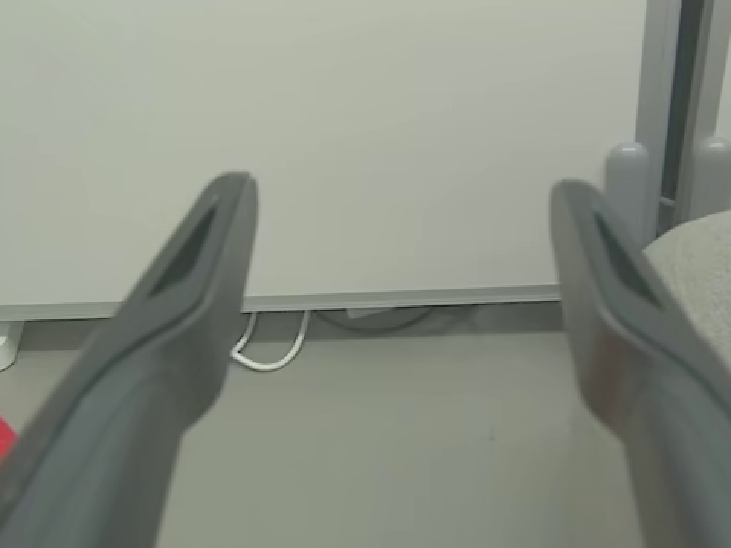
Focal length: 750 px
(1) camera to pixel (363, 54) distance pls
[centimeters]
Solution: 64.5 centimeters
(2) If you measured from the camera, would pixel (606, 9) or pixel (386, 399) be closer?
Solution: Pixel (606, 9)
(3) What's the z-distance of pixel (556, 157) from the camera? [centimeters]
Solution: 69.3 centimeters
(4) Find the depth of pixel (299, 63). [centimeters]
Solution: 65.6 centimeters
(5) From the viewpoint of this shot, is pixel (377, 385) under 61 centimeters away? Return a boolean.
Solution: False
